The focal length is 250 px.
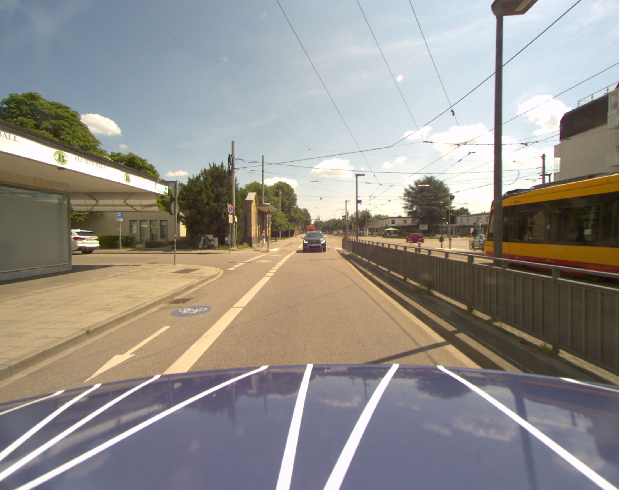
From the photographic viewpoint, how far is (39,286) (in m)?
7.20

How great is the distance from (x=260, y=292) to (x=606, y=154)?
26.7 meters

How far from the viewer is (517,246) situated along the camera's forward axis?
10.5 meters

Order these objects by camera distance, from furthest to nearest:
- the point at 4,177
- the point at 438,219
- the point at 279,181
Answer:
the point at 438,219 > the point at 279,181 > the point at 4,177

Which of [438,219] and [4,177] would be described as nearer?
[4,177]

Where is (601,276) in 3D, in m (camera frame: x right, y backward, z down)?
(8.68, -7.54, 0.92)

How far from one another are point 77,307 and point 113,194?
6664 millimetres

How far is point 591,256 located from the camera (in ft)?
25.5

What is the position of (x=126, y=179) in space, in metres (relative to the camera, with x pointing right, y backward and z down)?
(-6.22, -8.60, -2.25)

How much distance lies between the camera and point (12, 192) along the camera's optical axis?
844 cm

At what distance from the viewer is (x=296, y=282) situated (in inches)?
332

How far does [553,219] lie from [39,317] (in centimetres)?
1452

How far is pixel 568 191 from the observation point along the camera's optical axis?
8.47 metres

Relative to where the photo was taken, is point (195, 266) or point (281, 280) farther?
point (195, 266)

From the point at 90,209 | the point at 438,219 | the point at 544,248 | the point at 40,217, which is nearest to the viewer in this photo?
the point at 40,217

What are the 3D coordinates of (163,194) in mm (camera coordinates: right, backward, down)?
(-6202, -10764, -2149)

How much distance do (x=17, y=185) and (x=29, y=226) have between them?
120 cm

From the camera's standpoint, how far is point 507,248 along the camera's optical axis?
11064 millimetres

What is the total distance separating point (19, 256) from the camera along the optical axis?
741 cm

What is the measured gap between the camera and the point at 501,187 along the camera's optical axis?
359cm

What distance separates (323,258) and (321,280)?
6238mm

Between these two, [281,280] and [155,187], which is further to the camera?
[155,187]

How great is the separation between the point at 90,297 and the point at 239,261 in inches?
309
